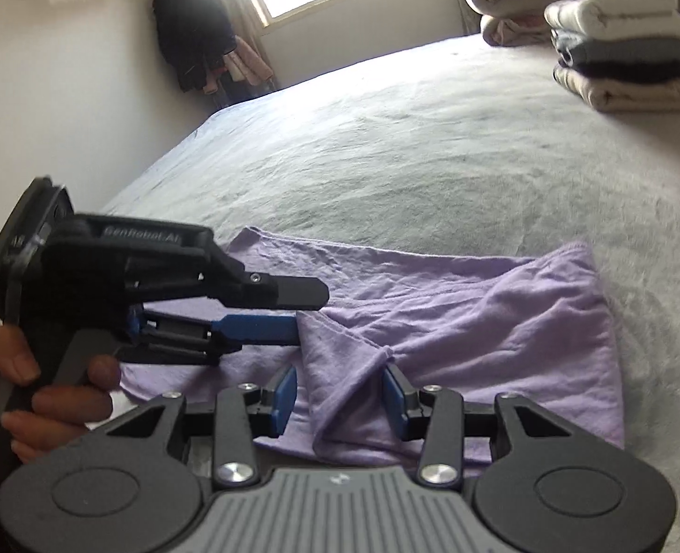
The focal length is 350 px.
What distance separates point (487, 260) from the camera in cm? Reply in plain English.
20.0 cm or so.
What distance separates point (75, 321) from the camera in cm? Reply in plain English.
14.1 cm or so.
What distance separates point (567, 129) from the camera in cm? Reply in plain English.
30.4 cm or so.
What distance separates point (232, 244) from the camera in cm? Reply in plain English.
34.7 cm or so.
What distance separates point (305, 187) from the camera in cm? Reply in plain English.
41.0 cm or so.
What distance separates point (202, 131) from the camera in cm? Reply in plain English.
149.5 cm or so.
Could you estimate how far point (157, 132) is from the camera in cm? Reply in plain English.
Roughly 207.0 cm from the viewpoint.
I need the actual distance from point (75, 321) to point (305, 187), not the on-screen one. Measure in cm. Reply in plain English.
Looks like 31.3 cm.
